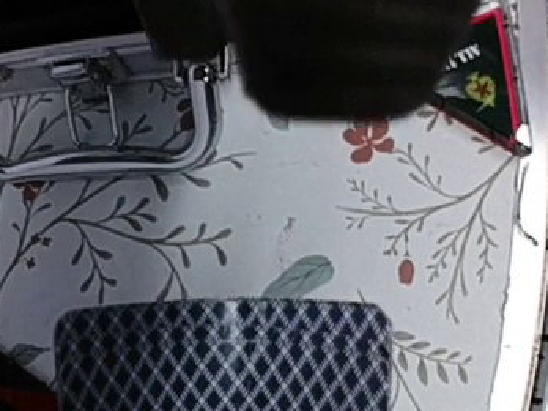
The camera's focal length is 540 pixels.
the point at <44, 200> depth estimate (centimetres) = 19.5
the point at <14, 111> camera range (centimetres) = 20.7
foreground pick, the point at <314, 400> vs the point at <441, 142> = point at <314, 400>
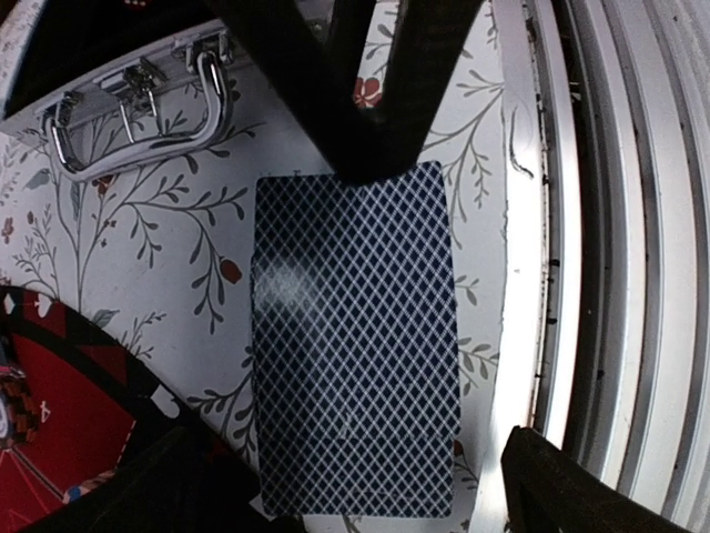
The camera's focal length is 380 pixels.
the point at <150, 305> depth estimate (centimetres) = 14.3
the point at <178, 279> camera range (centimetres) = 14.2
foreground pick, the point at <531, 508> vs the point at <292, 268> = point at <531, 508>
